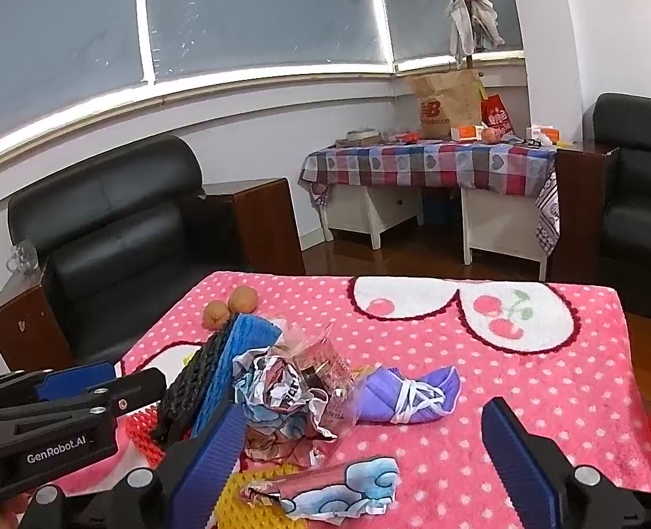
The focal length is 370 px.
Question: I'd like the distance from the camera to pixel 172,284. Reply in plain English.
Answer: Close to 102.4 cm.

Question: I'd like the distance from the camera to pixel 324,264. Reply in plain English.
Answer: Close to 185.1 cm.

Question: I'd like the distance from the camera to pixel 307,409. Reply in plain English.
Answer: Close to 18.8 cm.

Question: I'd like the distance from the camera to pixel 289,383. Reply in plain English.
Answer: Close to 20.2 cm.

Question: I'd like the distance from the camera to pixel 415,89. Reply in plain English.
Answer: Close to 161.5 cm.

